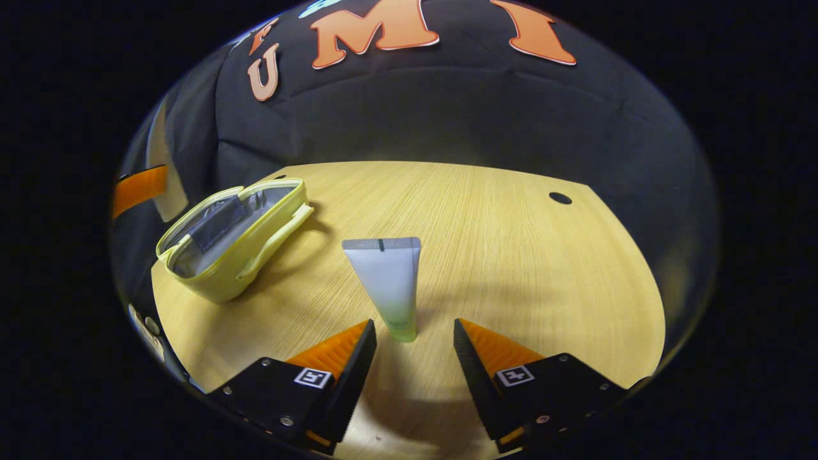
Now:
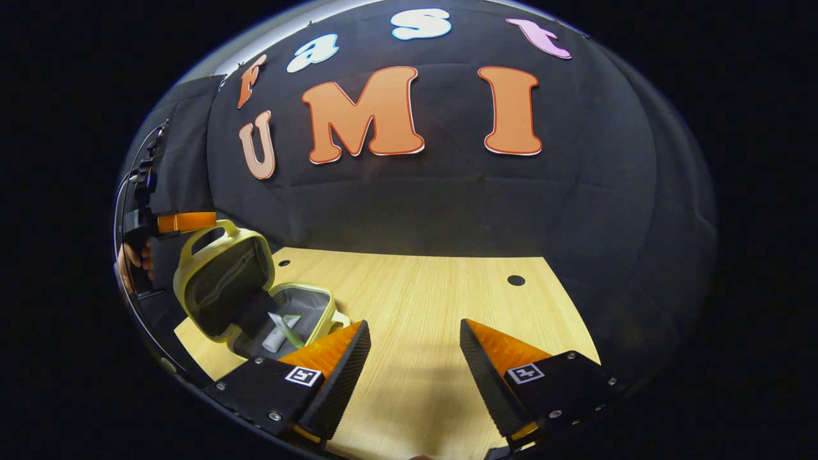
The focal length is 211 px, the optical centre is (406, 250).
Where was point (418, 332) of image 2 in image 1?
[422, 235]
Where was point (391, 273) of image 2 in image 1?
[399, 176]
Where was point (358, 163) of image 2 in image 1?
[364, 60]
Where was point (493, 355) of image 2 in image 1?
on the gripper
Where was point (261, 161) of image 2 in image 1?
[265, 84]
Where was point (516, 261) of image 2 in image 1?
[558, 182]
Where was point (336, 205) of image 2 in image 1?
[340, 107]
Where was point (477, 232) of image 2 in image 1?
[508, 135]
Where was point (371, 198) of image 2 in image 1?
[379, 93]
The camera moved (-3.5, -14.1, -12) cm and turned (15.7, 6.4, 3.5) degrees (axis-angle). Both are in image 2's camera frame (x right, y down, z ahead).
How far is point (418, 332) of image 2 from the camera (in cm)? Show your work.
Match in image 1: (422, 235)
Lens distortion: too large to triangulate
Depth ≈ 41.8 cm
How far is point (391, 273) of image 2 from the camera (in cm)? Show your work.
Match in image 1: (399, 176)
Lens distortion: too large to triangulate
Depth ≈ 63.7 cm
